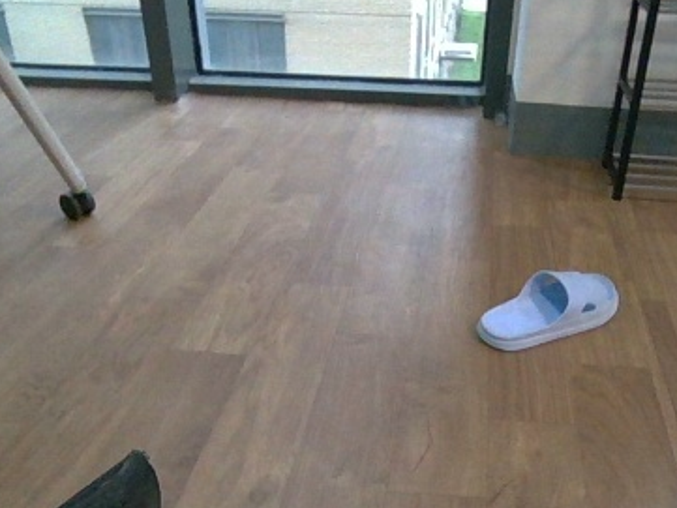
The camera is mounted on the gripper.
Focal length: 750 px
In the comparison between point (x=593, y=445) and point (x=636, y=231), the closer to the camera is point (x=593, y=445).
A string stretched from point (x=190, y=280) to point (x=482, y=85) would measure 101cm.
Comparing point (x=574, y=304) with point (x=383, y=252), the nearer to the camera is point (x=574, y=304).
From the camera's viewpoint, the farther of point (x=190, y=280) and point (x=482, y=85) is point (x=482, y=85).
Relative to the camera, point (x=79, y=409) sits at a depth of 91cm.
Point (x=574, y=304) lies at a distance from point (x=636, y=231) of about 37cm.
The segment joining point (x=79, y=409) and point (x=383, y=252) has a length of 55cm.
